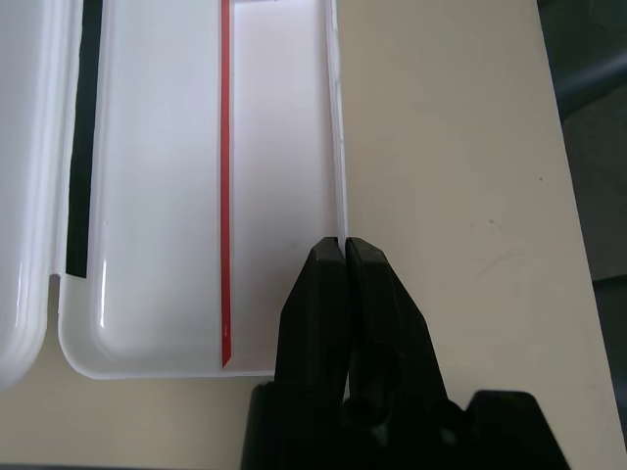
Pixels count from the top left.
Q: How far from the camera would you say the spot at pixel <499, 225> is? Give it in m. Format: JSON
A: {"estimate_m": 0.137}
Q: distance the spot at pixel <499, 225> and the spot at pixel <534, 372>
Give it in m. Format: JSON
A: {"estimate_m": 0.051}
Q: The spot at pixel <323, 53> is how far from the camera? Give it in m. Format: JSON
A: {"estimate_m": 0.143}
Q: closer one? the spot at pixel <348, 358> / the spot at pixel <67, 258>
Format: JSON
A: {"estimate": "spot at pixel <348, 358>"}
Q: How far into the scene is the spot at pixel <92, 421>, counting from the camera? Give it in m. Format: JSON
A: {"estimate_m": 0.143}
